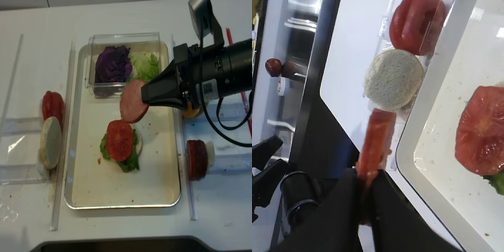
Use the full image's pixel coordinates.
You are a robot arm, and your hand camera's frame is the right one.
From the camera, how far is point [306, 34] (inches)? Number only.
36
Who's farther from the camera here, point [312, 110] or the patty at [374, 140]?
point [312, 110]
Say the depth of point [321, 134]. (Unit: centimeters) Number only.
81
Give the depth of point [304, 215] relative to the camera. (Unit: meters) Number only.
0.45
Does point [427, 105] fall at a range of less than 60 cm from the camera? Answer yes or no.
yes
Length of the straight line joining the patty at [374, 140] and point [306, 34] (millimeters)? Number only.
915
